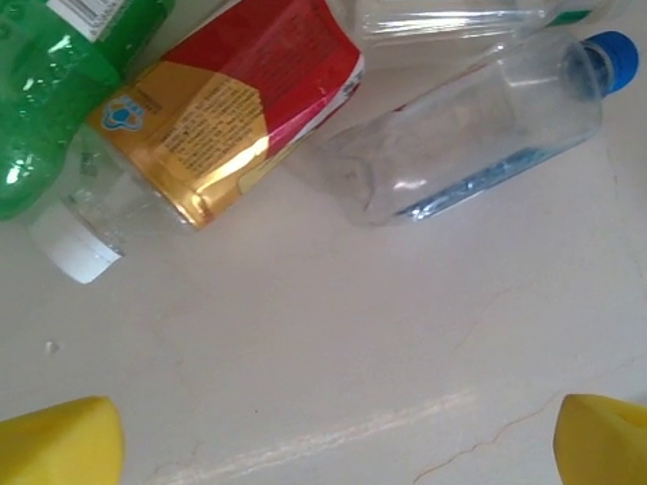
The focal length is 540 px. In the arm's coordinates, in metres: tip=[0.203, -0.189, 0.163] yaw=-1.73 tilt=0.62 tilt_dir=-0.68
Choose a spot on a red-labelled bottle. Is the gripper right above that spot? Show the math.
Red-labelled bottle: pixel (220, 119)
Where the gripper would land: (224, 330)
Error right in the image ≈ -0.009 m
Error up in the image ≈ 0.077 m
Image right, in the arm's axes = (cos(yaw), sin(yaw)) = (cos(-1.73), sin(-1.73)) = (-0.159, -0.987)
Image up, in the arm's axes = (-sin(yaw), cos(yaw)) = (0.987, -0.159)
Move = error right × image right + error up × image up = -0.009 × (-0.159, -0.987) + 0.077 × (0.987, -0.159) = (0.077, -0.003) m
New position = tip + move = (0.203, -0.189) + (0.077, -0.003) = (0.280, -0.192) m
Distance to move = √(0.077² + (-0.003)²) = 0.077 m
Lined up (within 0.02 m)? 0.077 ≥ 0.02, so no
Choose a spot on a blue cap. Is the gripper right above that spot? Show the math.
Blue cap: pixel (623, 60)
Where the gripper would land: (224, 330)
Error right in the image ≈ 0.183 m
Error up in the image ≈ 0.125 m
Image right, in the arm's axes = (cos(yaw), sin(yaw)) = (cos(-1.73), sin(-1.73)) = (-0.159, -0.987)
Image up, in the arm's axes = (-sin(yaw), cos(yaw)) = (0.987, -0.159)
Move = error right × image right + error up × image up = 0.183 × (-0.159, -0.987) + 0.125 × (0.987, -0.159) = (0.094, -0.200) m
New position = tip + move = (0.203, -0.189) + (0.094, -0.200) = (0.297, -0.389) m
Distance to move = √(0.094² + (-0.200)²) = 0.221 m
Lined up (within 0.02 m)? 0.221 ≥ 0.02, so no
